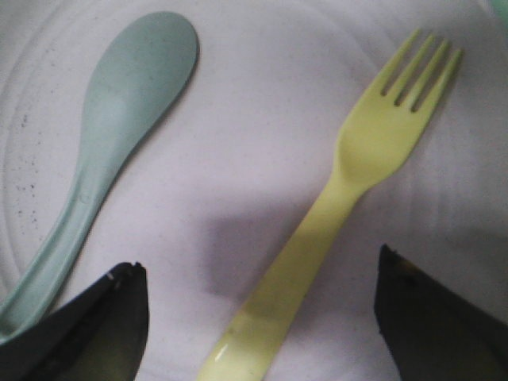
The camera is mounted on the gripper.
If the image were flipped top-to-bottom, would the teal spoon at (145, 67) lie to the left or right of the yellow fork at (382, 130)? left
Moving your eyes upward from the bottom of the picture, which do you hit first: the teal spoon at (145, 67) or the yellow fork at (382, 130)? the yellow fork
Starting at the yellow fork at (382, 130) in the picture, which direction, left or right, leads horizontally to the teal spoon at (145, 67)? left
